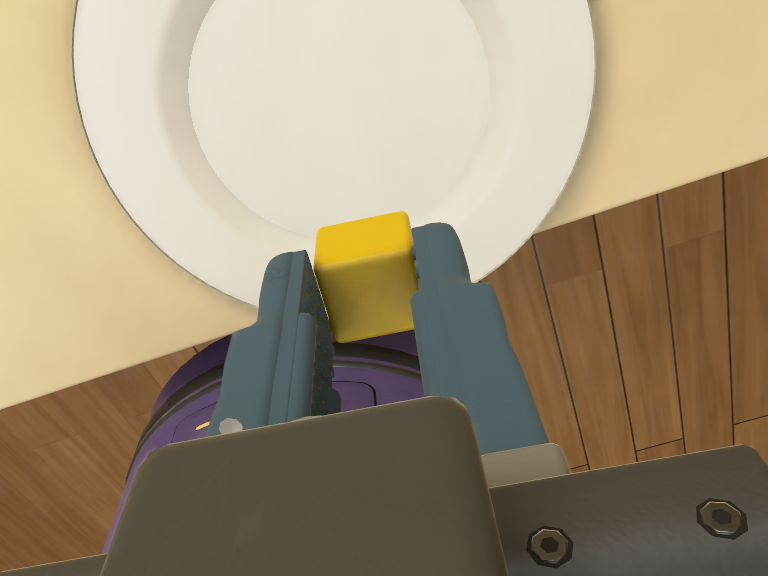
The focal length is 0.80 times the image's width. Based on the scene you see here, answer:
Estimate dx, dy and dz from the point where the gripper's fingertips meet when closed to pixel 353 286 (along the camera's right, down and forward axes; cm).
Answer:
(-0.4, 0.1, -0.2)

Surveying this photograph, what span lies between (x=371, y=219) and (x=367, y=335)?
3.1 centimetres

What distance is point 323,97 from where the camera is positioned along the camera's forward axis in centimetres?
32.1

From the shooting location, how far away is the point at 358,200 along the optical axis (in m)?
0.35

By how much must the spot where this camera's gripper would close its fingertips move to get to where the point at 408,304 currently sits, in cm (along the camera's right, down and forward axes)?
(1.0, 0.5, 0.2)

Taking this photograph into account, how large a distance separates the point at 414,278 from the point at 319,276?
24 millimetres

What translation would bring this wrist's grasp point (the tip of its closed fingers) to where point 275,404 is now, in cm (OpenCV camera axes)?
(-1.5, 2.1, -5.1)

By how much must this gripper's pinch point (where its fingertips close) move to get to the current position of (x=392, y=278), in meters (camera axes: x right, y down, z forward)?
(0.006, -0.001, -0.003)

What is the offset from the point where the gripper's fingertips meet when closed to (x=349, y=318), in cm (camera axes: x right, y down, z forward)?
(-0.5, 0.9, 0.3)

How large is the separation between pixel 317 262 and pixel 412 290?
2.5 cm

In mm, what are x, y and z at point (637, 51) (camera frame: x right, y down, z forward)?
(133, -124, 323)

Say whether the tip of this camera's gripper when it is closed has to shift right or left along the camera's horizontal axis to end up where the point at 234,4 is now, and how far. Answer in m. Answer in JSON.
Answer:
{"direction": "left", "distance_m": 0.068}

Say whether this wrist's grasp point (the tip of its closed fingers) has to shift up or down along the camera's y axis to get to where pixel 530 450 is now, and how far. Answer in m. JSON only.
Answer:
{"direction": "down", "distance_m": 0.024}

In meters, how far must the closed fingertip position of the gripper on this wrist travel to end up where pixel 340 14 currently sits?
0.19

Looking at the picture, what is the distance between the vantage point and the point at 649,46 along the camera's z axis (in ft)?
1.06

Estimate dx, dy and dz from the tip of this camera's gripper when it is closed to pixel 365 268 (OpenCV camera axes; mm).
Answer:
(-1, -4, -5)

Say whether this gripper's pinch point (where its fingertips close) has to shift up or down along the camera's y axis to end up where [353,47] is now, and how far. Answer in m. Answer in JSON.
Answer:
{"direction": "up", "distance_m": 0.119}

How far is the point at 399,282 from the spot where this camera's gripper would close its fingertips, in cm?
0.8

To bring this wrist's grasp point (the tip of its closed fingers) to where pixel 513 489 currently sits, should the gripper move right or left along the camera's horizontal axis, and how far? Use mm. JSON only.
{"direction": "right", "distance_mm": 19}

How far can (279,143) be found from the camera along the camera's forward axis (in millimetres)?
334
